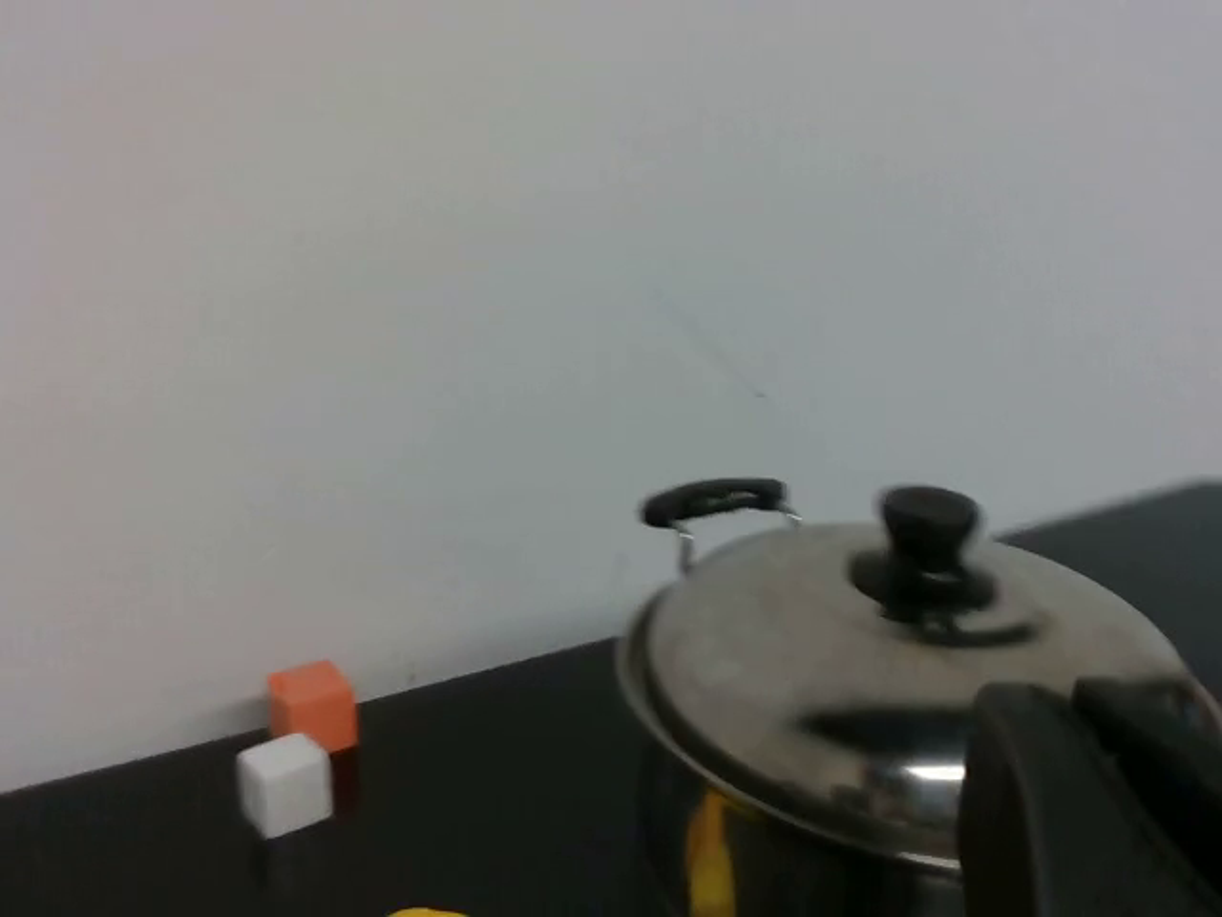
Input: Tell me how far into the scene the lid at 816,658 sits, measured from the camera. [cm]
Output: The depth is 39.6cm.
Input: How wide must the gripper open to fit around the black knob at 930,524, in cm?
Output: The black knob at 930,524: about 3.2cm.
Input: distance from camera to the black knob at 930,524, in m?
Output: Close to 0.414m.
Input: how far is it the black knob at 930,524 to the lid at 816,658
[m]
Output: It's about 0.066m.
